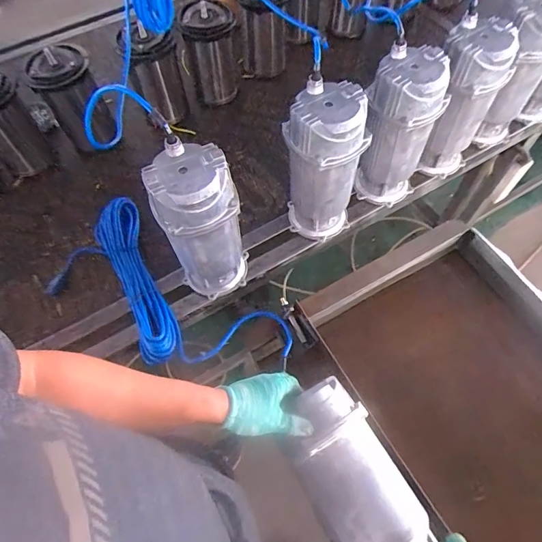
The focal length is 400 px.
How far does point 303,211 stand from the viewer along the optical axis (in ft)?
2.594

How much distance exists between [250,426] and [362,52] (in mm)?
1030

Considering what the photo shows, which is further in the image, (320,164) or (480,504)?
(480,504)

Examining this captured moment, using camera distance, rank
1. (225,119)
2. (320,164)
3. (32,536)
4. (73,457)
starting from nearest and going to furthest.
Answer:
(32,536) → (73,457) → (320,164) → (225,119)

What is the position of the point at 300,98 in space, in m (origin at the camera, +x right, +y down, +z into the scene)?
(0.049, -0.285, 0.656)

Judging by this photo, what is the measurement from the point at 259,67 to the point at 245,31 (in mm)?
143

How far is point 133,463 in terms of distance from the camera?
344 mm

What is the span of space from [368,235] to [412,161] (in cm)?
93.7

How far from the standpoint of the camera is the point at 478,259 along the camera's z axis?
88.5cm

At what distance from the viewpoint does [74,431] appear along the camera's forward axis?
0.994 feet

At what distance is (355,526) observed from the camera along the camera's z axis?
54.1 cm

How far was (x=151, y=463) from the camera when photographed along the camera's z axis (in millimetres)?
369

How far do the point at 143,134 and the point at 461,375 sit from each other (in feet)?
3.245

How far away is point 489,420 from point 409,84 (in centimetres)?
69.4

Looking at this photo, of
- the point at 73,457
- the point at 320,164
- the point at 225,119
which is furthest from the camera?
the point at 225,119

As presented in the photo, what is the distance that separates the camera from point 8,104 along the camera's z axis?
83.4 centimetres

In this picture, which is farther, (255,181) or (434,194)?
(434,194)

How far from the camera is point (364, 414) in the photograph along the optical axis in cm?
58.9

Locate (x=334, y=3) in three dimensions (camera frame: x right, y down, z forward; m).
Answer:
(0.186, -0.788, 1.171)

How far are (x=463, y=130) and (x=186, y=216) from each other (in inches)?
23.96

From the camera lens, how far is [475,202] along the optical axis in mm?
1358

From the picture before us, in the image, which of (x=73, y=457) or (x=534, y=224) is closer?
(x=73, y=457)

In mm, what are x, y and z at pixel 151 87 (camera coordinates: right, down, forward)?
(-295, -451, 978)
